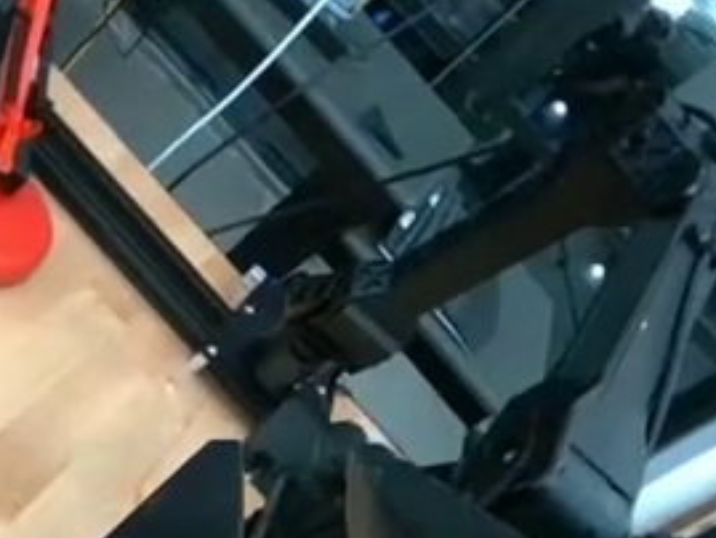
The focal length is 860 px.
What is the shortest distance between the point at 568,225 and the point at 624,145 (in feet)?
0.209

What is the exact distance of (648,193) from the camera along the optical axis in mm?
544

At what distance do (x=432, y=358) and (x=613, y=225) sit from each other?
1.784 ft

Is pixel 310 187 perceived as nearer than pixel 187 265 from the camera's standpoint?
No

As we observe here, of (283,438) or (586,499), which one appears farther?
(283,438)

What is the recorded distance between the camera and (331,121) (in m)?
1.044

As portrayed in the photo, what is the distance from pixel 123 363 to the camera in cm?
66.7

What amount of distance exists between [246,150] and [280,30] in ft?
0.501

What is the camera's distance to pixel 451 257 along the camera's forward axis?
0.647 m

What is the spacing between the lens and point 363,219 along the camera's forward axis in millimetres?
1065

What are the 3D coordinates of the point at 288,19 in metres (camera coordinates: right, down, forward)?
(-0.093, -0.316, 1.124)

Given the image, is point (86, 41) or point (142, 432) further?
point (86, 41)

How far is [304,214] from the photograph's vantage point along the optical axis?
107.5 centimetres

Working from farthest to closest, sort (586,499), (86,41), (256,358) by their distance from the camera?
1. (86,41)
2. (256,358)
3. (586,499)

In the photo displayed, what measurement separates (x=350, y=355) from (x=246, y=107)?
467 millimetres

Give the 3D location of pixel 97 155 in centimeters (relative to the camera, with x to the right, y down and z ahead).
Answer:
(-25.8, -11.2, 83.0)

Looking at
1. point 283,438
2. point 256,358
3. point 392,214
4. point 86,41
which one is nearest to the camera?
point 283,438

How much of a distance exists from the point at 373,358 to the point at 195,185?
49.2 centimetres

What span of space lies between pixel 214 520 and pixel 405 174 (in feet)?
3.379

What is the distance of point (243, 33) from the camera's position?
3.447 feet

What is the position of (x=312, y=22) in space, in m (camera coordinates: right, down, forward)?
(-0.065, -0.325, 1.172)

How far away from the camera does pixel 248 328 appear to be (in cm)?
79.0

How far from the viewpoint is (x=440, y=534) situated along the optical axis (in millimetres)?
79
